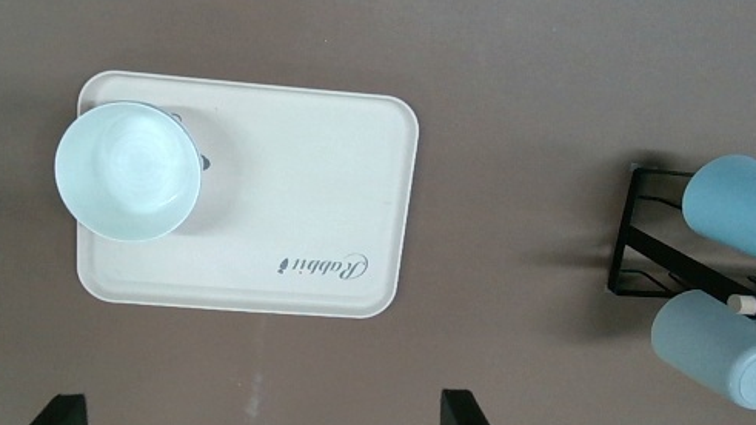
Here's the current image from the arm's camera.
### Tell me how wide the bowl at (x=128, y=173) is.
12.0 cm

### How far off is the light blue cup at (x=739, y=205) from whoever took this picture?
45.7 cm

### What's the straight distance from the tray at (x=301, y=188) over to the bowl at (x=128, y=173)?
15.7 cm

